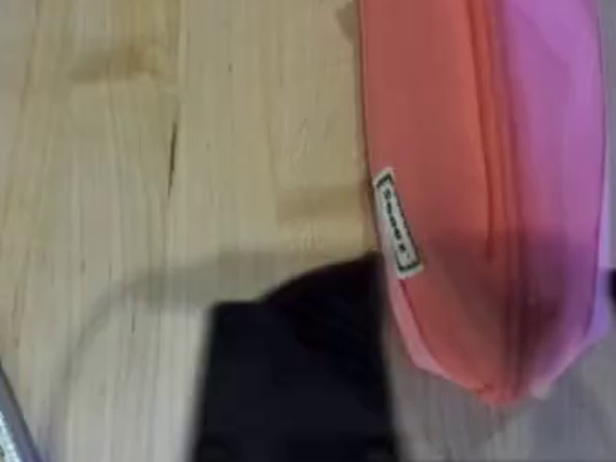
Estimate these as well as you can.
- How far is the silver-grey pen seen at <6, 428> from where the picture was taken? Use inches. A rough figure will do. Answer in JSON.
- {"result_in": 10}
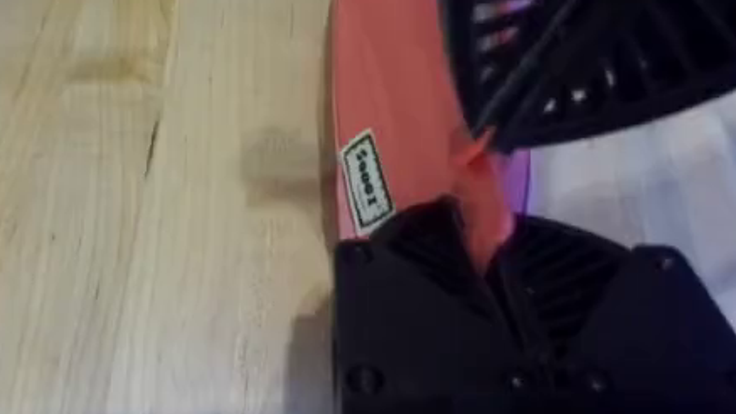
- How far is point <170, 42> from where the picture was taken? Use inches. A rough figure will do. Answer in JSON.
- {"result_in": 12}
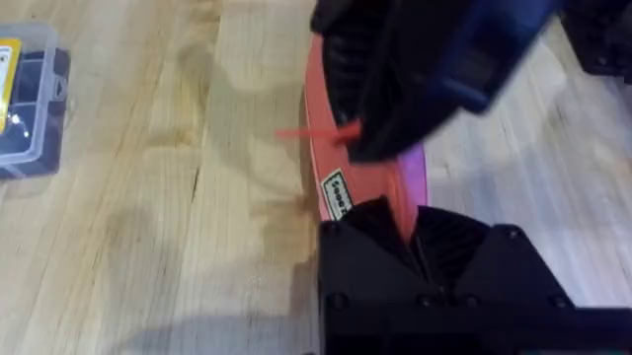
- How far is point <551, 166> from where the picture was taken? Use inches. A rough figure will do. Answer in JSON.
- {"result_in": 13}
